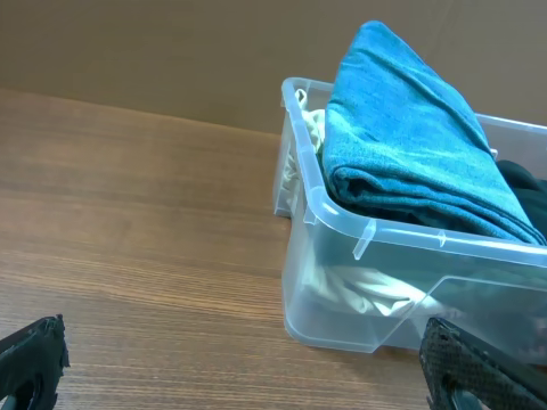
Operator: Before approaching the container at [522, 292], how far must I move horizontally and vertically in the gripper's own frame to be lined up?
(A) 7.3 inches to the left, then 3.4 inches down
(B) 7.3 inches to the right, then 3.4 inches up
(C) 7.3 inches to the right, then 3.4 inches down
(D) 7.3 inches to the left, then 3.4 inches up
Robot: C
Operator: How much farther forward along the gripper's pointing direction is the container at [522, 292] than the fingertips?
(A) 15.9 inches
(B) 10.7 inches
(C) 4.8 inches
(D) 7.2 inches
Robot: C
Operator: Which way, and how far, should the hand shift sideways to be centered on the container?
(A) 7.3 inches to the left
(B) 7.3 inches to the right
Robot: B
